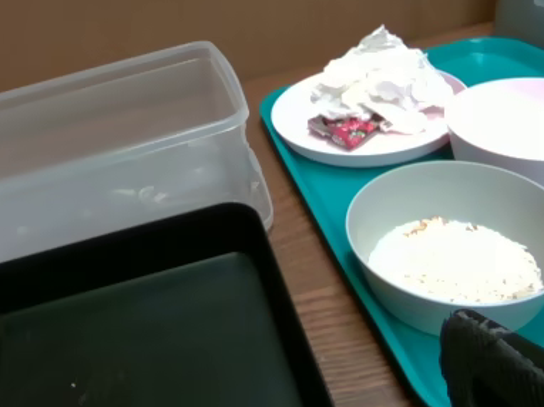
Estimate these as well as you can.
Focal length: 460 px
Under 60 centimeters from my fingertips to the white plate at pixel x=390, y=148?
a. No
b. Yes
b
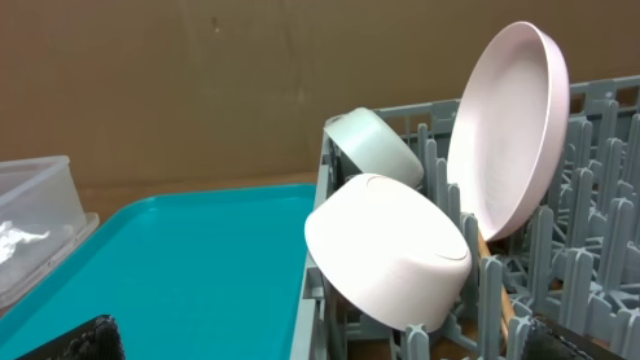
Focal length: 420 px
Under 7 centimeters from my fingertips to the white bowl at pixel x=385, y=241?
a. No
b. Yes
a
